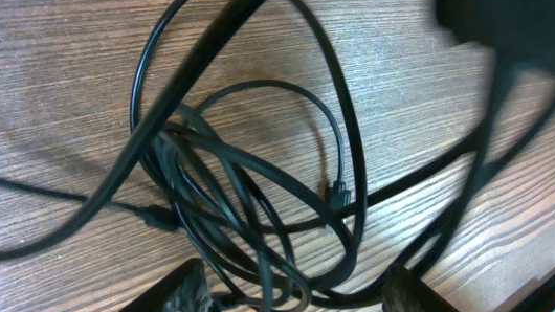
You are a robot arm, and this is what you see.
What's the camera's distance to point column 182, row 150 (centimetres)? around 15.8 centimetres
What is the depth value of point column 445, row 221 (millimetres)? around 272 millimetres
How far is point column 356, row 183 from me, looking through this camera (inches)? around 8.6 inches
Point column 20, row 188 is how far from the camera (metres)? around 0.142 metres
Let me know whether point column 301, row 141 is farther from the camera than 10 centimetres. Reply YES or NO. YES
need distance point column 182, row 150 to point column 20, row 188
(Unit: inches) around 2.5 inches
